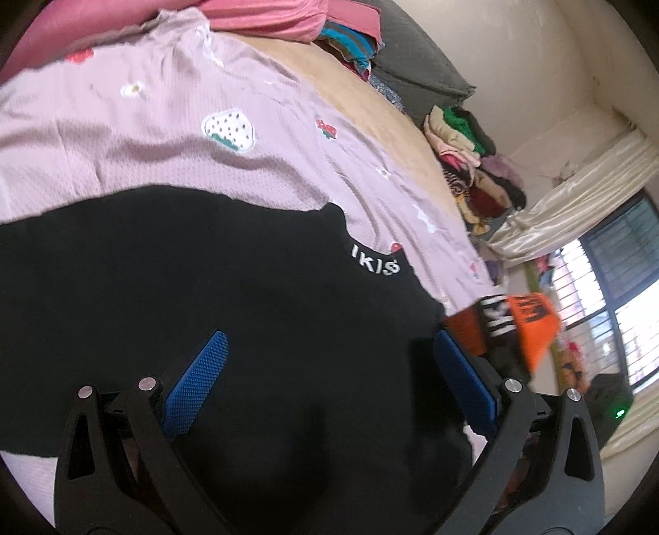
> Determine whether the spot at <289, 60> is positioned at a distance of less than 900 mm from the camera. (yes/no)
yes
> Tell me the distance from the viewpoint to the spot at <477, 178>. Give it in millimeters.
1512 mm
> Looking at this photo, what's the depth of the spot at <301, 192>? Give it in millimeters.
264 mm
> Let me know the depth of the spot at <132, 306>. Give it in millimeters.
106 mm
